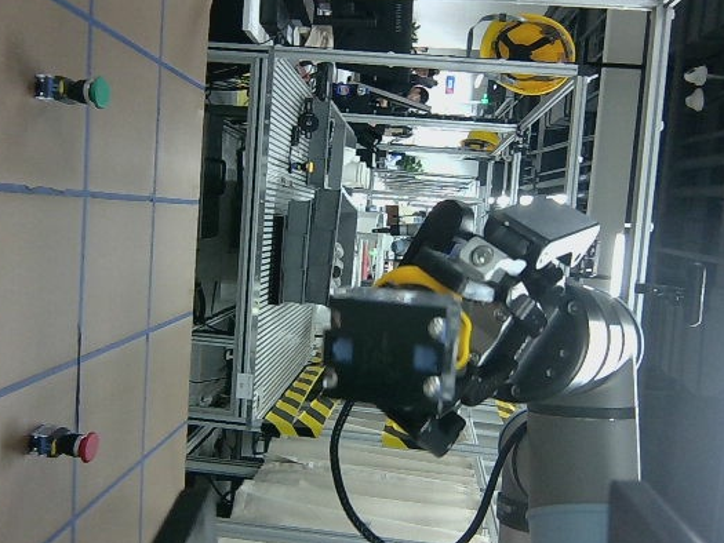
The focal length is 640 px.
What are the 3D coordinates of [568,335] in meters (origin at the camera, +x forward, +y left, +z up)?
(0.401, -0.129, -0.040)

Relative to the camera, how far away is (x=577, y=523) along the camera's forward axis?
1.435 ft

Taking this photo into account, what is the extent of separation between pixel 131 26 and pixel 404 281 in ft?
2.782

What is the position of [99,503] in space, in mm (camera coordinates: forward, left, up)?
(1029, 422, -374)

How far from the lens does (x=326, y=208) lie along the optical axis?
2.317 m

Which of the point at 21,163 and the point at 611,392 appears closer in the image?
the point at 611,392

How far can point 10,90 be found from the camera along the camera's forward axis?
71.4 cm

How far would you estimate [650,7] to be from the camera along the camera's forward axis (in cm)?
129.1

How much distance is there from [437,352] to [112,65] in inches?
33.27

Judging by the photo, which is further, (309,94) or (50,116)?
(309,94)

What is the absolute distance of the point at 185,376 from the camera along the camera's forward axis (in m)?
1.372

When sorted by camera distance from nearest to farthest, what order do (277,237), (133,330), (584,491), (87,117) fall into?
(584,491) < (87,117) < (133,330) < (277,237)

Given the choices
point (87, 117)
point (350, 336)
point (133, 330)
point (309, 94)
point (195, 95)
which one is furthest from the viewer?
point (309, 94)

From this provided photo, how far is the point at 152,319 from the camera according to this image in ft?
3.835

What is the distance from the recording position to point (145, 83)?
3.454ft

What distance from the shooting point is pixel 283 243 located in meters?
2.311

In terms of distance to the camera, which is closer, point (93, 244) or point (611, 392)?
point (611, 392)

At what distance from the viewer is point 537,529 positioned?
456 mm

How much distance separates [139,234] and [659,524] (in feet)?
3.495

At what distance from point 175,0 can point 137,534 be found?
983 millimetres

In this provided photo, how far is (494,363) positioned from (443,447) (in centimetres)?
5.8

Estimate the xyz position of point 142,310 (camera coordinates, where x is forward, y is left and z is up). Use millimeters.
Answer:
(1124, 386, -69)

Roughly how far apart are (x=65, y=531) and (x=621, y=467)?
813mm
